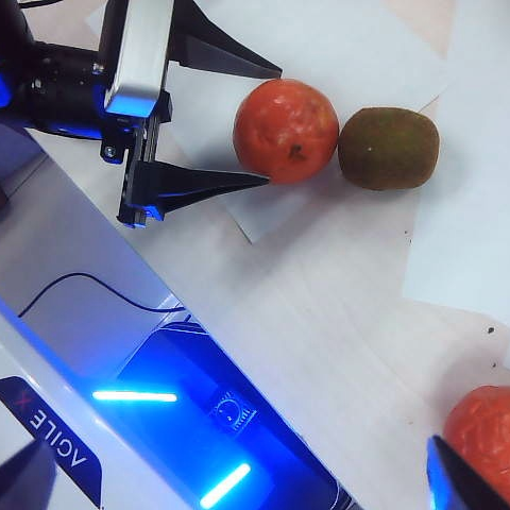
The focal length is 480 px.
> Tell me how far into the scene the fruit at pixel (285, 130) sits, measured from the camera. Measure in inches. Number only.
13
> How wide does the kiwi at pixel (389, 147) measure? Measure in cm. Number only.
7
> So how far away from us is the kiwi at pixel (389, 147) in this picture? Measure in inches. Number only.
13
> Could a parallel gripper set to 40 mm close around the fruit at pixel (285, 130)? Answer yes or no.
No
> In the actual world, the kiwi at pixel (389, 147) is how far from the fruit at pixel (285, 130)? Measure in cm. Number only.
7
